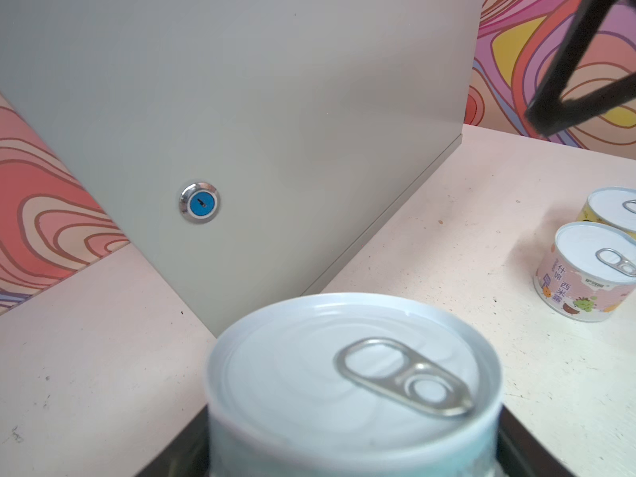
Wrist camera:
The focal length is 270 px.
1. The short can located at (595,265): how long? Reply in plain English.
That's around 9.6 centimetres.
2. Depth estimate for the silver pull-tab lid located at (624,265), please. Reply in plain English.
The silver pull-tab lid located at (624,265) sits about 24.2 centimetres away.
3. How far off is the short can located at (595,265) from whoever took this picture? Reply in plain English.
It's roughly 24.5 centimetres from the lens.
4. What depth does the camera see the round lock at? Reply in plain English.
Around 17.7 centimetres.
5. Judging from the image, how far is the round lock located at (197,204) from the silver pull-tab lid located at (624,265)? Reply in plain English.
It's about 35.9 centimetres.
